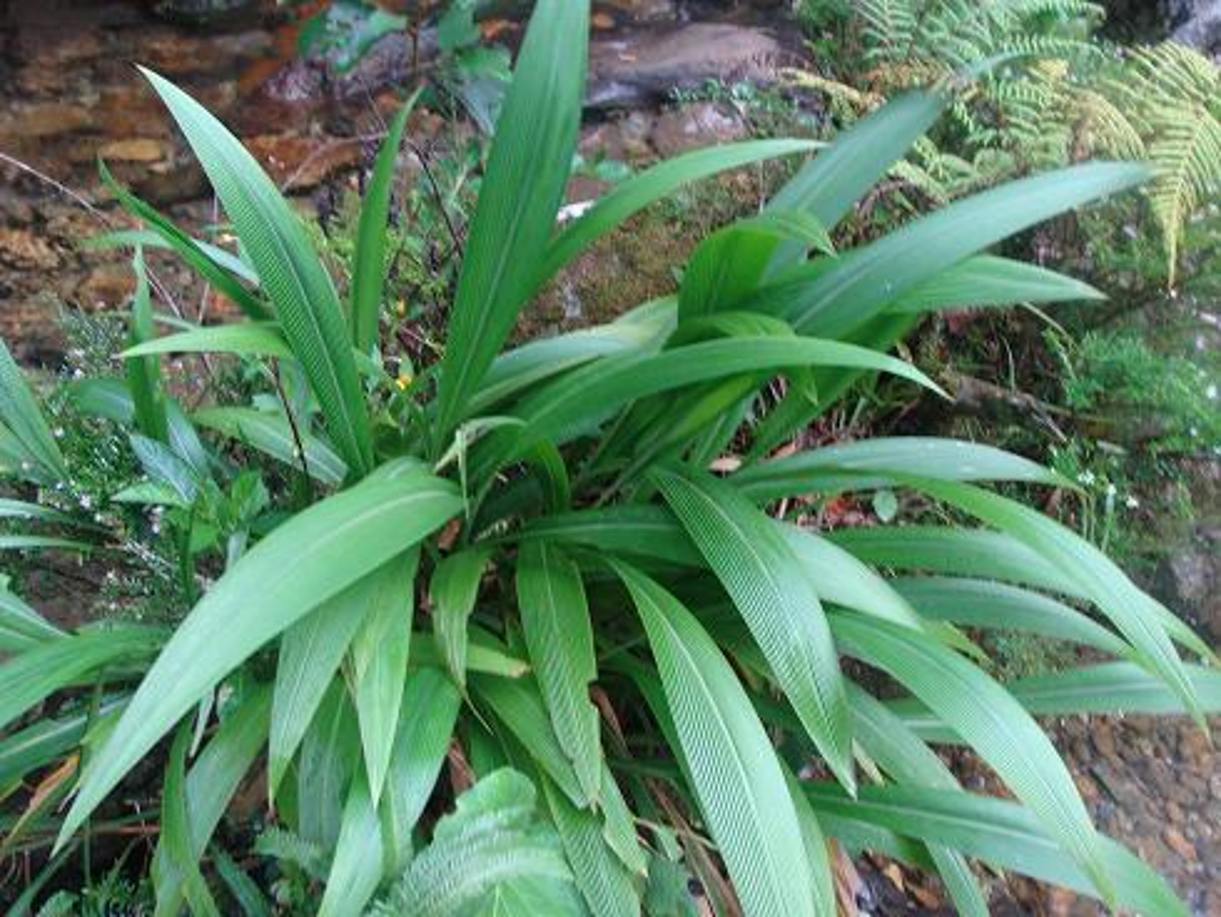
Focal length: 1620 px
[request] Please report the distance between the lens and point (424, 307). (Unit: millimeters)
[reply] approx. 2196mm
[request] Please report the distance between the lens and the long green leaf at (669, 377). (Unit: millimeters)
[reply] approx. 1548mm
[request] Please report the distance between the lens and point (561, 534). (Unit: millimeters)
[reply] approx. 1696mm
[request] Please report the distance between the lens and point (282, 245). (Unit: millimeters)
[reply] approx. 1602mm
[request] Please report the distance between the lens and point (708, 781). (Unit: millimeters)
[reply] approx. 1487mm
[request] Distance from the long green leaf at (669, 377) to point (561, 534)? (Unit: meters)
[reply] approx. 0.241m
